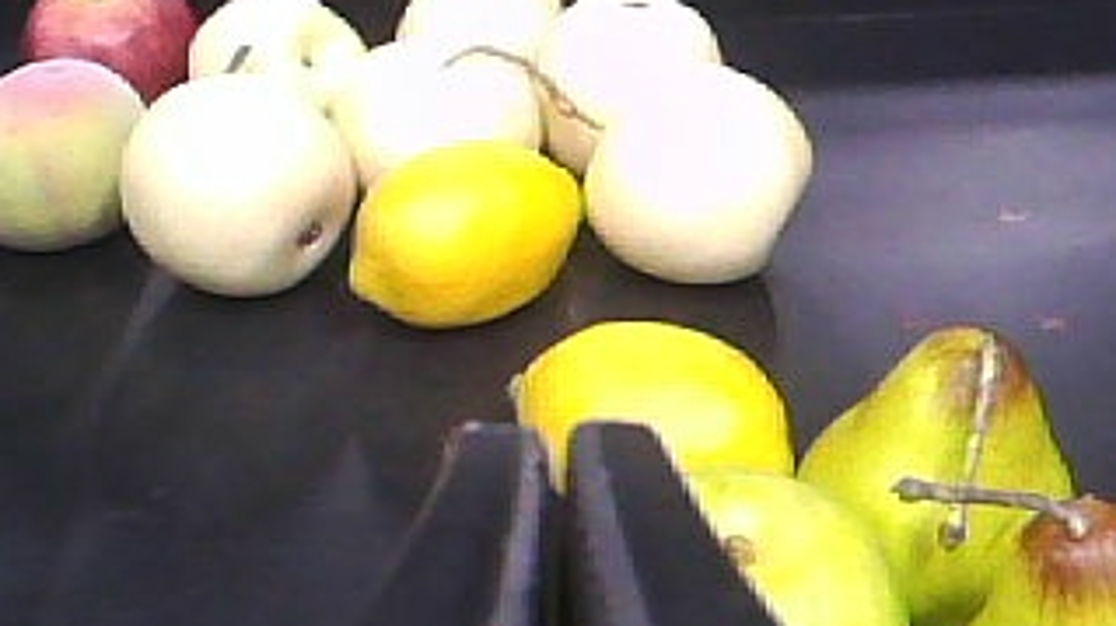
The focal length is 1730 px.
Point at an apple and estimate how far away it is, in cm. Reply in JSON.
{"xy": [40, 138], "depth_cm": 67.4}
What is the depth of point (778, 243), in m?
0.68
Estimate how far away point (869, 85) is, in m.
0.80
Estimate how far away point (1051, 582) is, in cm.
38.5
